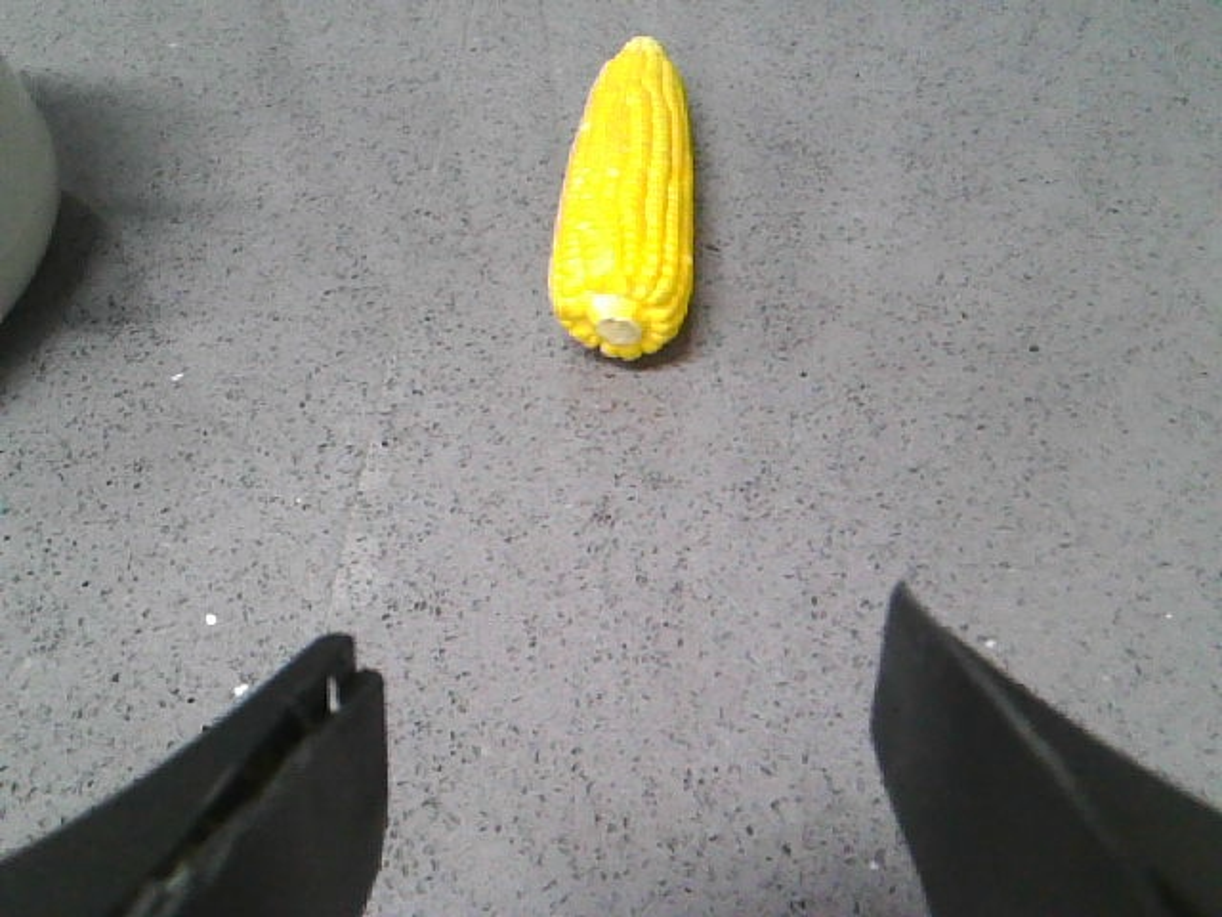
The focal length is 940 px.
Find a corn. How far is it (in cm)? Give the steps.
Position in the image: (621, 247)
Endpoints: (563, 188), (692, 205)
Size in pixels = sqrt((692 - 563)^2 + (205 - 188)^2) = 130 px
Real size ≈ 4.9 cm
Depth = focal length * real size / size in pixels = 940 * 4.9 / 130 = 35.4 cm
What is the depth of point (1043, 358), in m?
0.341
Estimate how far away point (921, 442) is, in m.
0.322
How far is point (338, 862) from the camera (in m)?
0.101
